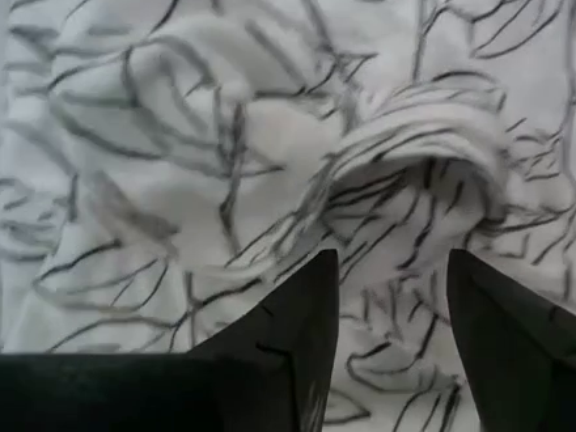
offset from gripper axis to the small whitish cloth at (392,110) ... 0.4 centimetres right, 3.3 centimetres up
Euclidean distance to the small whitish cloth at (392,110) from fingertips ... 6.1 centimetres
